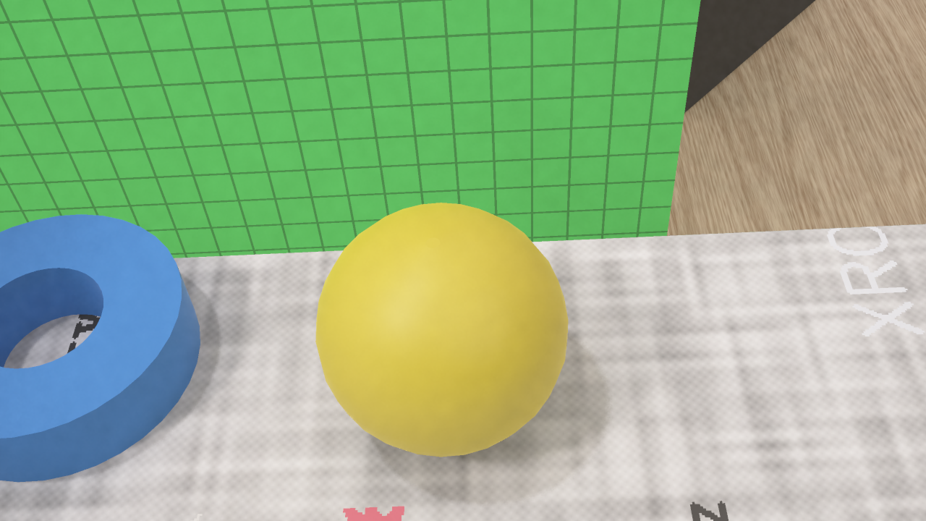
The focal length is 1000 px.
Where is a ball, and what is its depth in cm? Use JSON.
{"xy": [441, 329], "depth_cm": 19.9}
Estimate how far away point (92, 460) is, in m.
0.239
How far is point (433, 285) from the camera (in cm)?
20.1
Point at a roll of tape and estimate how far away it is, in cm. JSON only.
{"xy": [113, 362], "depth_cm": 23.8}
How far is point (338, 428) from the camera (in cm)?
24.5
